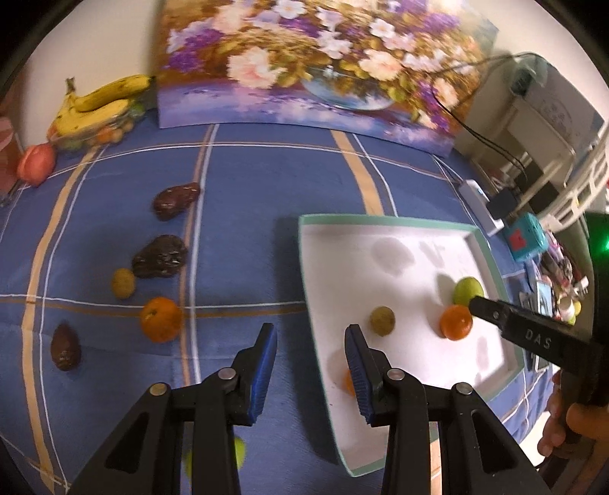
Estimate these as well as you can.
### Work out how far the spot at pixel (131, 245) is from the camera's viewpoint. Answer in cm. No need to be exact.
19 cm

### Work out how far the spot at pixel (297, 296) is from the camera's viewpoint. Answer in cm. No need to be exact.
21 cm

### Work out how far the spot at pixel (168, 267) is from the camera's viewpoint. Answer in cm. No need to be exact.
17 cm

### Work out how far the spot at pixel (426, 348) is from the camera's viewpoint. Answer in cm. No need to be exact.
21 cm

